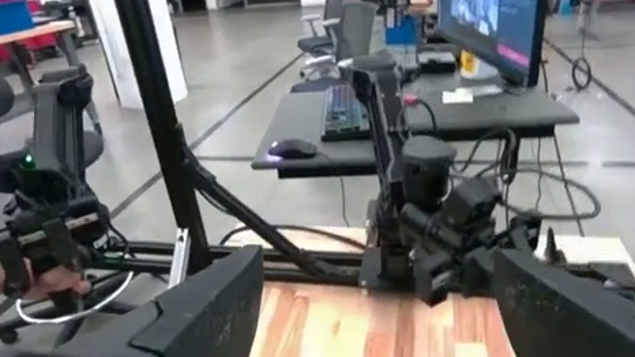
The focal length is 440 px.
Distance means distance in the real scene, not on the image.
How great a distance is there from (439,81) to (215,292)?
1.327 m

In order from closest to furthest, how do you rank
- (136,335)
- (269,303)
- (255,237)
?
(136,335), (269,303), (255,237)

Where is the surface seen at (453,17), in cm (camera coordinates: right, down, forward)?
(38.0, -45.2, 123.1)

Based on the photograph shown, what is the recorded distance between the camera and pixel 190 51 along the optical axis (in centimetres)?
595.3

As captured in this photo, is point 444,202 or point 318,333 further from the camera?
point 318,333

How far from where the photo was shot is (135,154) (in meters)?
3.569

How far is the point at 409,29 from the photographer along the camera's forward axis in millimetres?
4113

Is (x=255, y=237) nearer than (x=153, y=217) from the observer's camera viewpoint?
Yes

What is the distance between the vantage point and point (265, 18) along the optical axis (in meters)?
6.310

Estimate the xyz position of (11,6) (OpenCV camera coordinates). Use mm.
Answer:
(-1889, -1065, 2850)

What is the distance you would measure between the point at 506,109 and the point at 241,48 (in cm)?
530.3

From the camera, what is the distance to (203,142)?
368.5cm

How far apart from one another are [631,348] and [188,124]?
13.877 feet

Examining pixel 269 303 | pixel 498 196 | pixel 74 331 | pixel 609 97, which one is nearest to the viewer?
pixel 498 196

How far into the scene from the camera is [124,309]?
1.917 m

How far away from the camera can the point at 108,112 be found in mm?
4618

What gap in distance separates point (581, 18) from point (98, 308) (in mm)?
6409

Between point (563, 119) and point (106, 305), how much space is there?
184.3cm

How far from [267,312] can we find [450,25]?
973mm

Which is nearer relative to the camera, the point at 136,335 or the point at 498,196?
the point at 136,335

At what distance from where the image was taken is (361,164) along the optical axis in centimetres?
106.5

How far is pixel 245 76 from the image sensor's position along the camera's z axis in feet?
17.150

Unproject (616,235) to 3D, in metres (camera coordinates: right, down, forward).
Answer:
(1.514, 0.285, 2.146)
